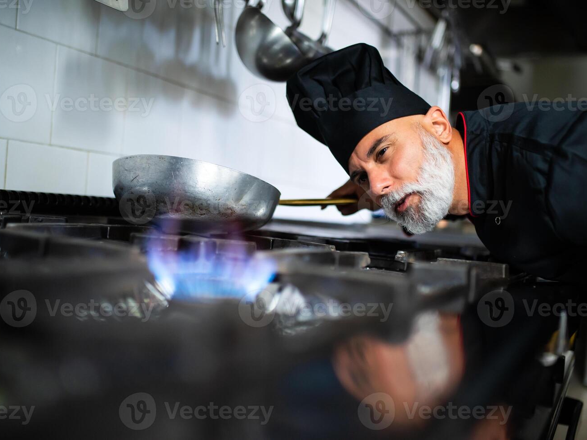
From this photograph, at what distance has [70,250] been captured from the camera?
0.36 meters

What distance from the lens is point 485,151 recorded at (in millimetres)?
710

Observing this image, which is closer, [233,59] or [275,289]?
[275,289]

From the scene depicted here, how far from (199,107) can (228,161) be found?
16 cm

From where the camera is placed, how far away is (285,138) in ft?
4.84

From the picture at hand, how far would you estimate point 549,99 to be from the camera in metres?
2.68

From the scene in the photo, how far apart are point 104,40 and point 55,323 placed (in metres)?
0.77

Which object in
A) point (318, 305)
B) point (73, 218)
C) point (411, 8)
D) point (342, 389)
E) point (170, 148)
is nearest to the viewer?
point (342, 389)

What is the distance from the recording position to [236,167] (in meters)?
1.25

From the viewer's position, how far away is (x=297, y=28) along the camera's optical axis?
3.72ft

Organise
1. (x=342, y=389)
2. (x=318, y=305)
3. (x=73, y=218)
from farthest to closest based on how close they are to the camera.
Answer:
(x=73, y=218) > (x=318, y=305) > (x=342, y=389)

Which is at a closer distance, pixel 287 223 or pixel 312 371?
pixel 312 371

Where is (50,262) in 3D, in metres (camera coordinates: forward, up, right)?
(0.36, -0.03, -0.18)

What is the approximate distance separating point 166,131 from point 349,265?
25.9 inches

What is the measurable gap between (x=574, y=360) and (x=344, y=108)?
0.50 meters

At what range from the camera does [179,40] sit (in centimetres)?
105

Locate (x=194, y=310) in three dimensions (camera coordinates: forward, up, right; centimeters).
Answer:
(30, -6, -6)

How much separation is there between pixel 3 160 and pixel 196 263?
0.52 meters

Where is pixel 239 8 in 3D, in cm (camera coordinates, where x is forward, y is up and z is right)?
(121, 53, -13)

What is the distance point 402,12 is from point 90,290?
6.97 feet

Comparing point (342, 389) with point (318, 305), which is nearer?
point (342, 389)

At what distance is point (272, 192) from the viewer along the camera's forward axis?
644mm

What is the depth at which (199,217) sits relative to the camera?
22.7 inches
